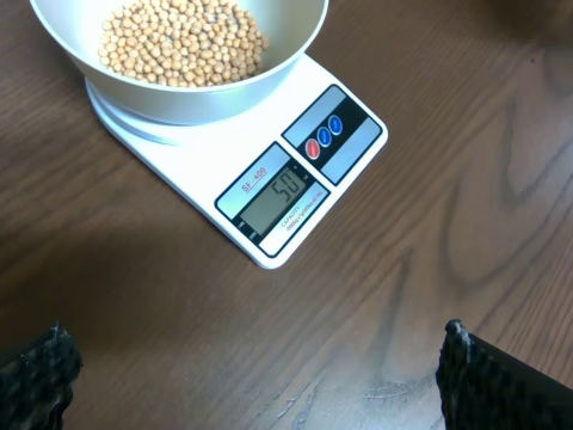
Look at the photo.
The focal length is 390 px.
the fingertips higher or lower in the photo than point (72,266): lower
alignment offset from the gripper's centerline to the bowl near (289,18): 0.7 inches to the right and 3.0 inches up
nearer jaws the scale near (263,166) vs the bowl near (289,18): the scale
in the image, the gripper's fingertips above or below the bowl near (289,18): below
